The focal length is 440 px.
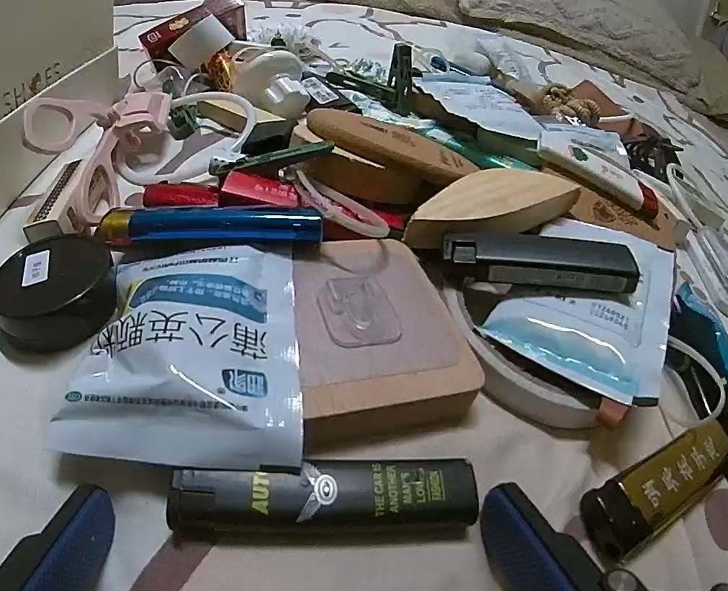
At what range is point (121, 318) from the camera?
4.45 inches

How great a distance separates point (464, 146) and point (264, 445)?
0.736ft

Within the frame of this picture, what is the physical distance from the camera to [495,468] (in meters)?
0.117

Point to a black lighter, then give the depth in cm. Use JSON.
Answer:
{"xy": [324, 499], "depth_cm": 9.4}

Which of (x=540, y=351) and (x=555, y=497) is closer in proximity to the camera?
(x=555, y=497)

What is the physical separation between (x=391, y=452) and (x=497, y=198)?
12.0 cm

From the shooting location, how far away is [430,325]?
0.458 feet

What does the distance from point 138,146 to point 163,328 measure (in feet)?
0.533

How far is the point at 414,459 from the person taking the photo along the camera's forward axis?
0.359 feet

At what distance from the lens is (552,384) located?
5.21 inches

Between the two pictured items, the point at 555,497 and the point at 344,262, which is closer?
the point at 555,497

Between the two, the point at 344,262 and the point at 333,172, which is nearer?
the point at 344,262

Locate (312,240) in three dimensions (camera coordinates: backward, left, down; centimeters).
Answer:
(-16.3, 1.9, -2.1)

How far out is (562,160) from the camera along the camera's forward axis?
224mm

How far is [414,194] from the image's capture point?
0.195 meters

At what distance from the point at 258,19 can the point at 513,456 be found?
63.1 centimetres

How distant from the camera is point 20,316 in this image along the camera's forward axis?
0.360ft

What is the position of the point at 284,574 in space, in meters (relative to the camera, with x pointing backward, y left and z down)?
(-0.087, 0.017, 0.064)

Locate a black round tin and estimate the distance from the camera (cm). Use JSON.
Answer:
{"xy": [49, 292], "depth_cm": 11.9}

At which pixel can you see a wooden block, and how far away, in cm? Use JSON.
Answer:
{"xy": [408, 386], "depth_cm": 12.0}
